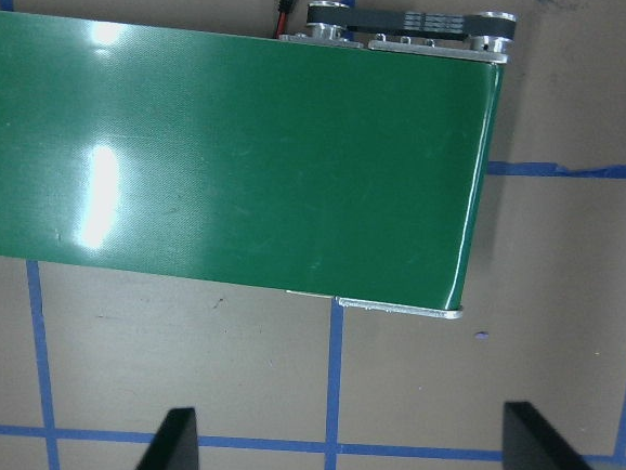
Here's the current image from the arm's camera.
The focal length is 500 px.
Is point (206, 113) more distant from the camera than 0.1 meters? Yes
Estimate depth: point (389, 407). 0.422 meters
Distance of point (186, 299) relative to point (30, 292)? 0.129 meters
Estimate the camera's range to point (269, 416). 0.429 meters
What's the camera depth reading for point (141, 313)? 0.410 meters
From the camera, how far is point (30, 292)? 0.409 meters
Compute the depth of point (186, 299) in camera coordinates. 0.406 meters
